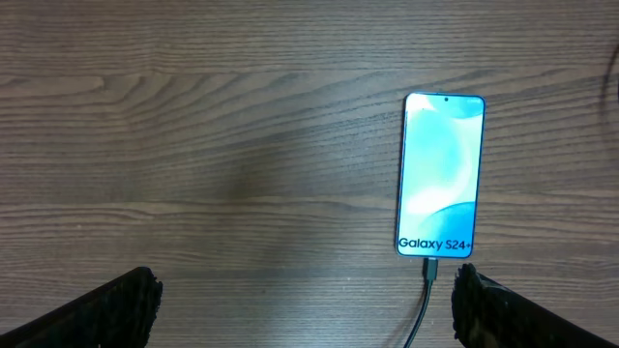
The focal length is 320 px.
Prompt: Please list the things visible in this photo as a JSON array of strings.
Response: ["smartphone", "black cable", "wood-grain surface", "black gripper fingers"]

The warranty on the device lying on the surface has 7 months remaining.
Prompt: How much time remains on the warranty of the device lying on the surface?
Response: 7 months

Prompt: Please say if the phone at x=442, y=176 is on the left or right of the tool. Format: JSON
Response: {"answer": "right"}

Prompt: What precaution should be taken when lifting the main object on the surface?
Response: Grip its edges gently and avoid straining the attached cable.

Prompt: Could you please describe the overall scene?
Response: A smartphone showing a light blue screen with the text "Galaxy S24+" lies on a brown wood-grain surface, with a black cable at its lower end. Two black gripper fingers extend into view from the bottom corners. Most of the surface to the left is empty.

